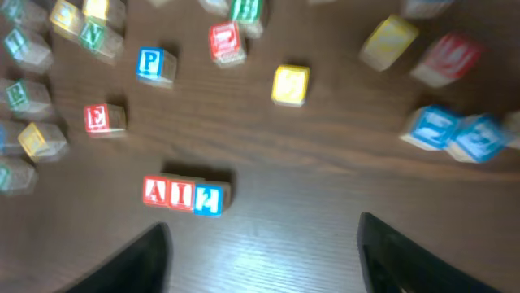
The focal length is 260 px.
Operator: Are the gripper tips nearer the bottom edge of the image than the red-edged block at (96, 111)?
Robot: yes
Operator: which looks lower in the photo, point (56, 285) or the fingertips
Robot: point (56, 285)
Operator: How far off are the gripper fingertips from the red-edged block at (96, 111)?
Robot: ~28.4 centimeters
